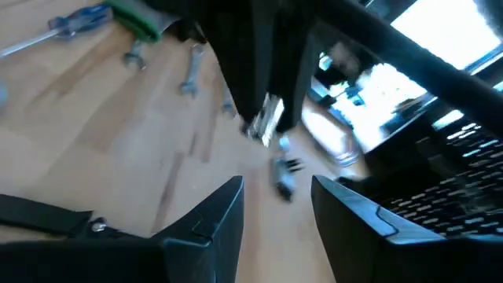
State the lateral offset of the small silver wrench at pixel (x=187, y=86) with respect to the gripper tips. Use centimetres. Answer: 11.3 left
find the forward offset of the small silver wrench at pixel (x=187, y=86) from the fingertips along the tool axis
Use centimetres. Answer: 28.7
